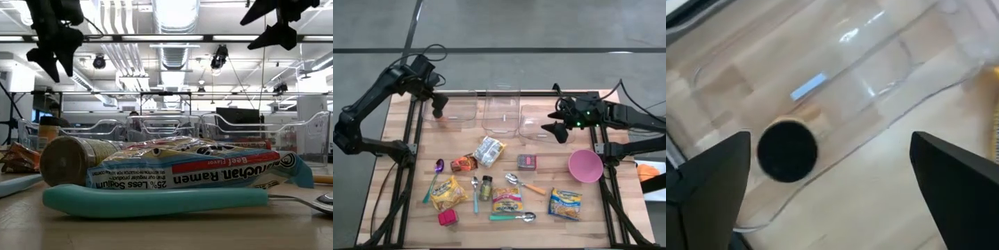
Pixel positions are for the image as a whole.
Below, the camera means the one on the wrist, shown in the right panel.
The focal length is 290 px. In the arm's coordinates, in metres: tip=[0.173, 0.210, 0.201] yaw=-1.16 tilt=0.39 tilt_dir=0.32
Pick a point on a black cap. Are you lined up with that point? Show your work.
Black cap: at (785, 150)
Where the gripper would land: (810, 118)
Offset right in the picture ≈ -0.022 m
Offset up in the picture ≈ -0.019 m
Picture right, in the arm's axes = (cos(yaw), sin(yaw)) = (cos(-1.16), sin(-1.16)) = (0.399, -0.917)
Picture up, in the arm's axes = (-sin(yaw), cos(yaw)) = (0.917, 0.399)
Move = offset right · picture right + offset up · picture up = -0.022 · (0.399, -0.917) + (-0.019) · (0.917, 0.399) = (-0.026, 0.013) m
Goal = tip + move = (0.173, 0.210) + (-0.026, 0.013) = (0.147, 0.223) m
Distance to move = √((-0.026)² + 0.013²) = 0.029 m
Lined up (within 0.02 m)? 0.029 ≥ 0.02, so no
